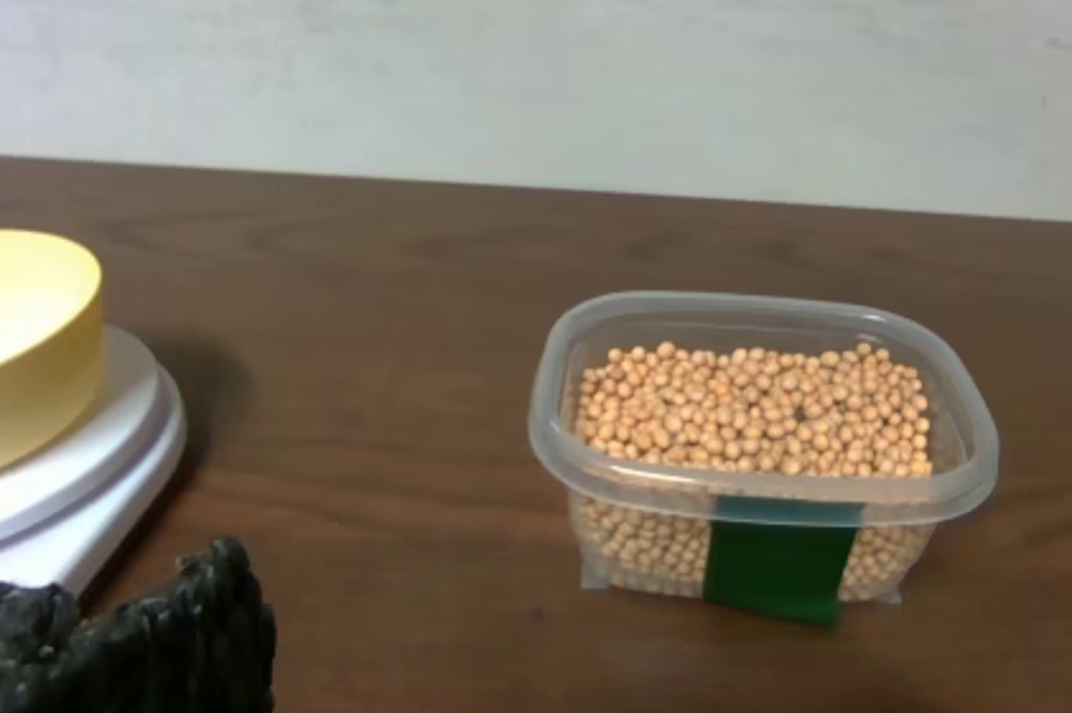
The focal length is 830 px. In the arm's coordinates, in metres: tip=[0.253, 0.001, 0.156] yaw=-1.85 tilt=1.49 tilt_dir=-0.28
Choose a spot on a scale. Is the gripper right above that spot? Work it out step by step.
Scale: at (29, 528)
Going straight down, the gripper lands: below the picture
Gap right in the picture ≈ -0.206 m
Gap up in the picture ≈ 0.139 m
Picture right, in the arm's axes = (cos(yaw), sin(yaw)) = (cos(-1.85), sin(-1.85)) = (-0.276, -0.961)
Picture up, in the arm's axes = (-sin(yaw), cos(yaw)) = (0.961, -0.276)
Move = gap right × picture right + gap up × picture up = -0.206 × (-0.276, -0.961) + 0.139 × (0.961, -0.276) = (0.190, 0.160) m
Goal = tip + move = (0.253, 0.001) + (0.190, 0.160) = (0.443, 0.161) m
Distance to move = √(0.190² + 0.160²) = 0.248 m
Lined up (within 0.02 m)? 0.248 ≥ 0.02, so no
